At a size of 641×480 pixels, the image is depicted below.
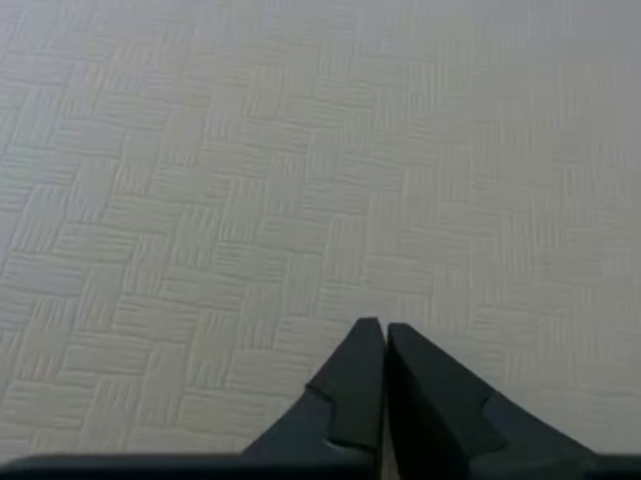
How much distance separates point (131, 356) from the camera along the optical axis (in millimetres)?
104

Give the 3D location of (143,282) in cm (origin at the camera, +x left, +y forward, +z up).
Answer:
(3.6, 11.0, -0.9)

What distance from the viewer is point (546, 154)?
0.417ft

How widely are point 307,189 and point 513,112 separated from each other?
57mm

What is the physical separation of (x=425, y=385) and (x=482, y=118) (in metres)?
0.079

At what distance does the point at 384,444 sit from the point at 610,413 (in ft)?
0.161

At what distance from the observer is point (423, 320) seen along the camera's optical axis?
10.9 cm

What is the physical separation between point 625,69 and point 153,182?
12.5cm

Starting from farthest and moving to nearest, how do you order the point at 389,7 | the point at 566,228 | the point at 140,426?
the point at 389,7 > the point at 566,228 > the point at 140,426

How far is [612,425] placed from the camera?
103 millimetres

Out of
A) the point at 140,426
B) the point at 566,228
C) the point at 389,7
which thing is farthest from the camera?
the point at 389,7

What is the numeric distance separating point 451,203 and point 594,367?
46 mm

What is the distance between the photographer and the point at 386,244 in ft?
0.376

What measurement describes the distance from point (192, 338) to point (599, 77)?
122 mm

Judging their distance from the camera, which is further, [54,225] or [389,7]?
[389,7]

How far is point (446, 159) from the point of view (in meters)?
0.125

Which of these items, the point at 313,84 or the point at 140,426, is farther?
the point at 313,84

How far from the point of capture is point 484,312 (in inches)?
4.33

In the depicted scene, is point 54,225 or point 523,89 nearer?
point 54,225

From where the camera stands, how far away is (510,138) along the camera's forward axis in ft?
0.421

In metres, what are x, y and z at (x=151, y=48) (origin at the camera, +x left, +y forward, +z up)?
(0.041, 0.132, 0.046)

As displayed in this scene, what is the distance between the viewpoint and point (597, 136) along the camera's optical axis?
0.130 metres

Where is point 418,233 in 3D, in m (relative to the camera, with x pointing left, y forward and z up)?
(-0.022, 0.116, 0.001)
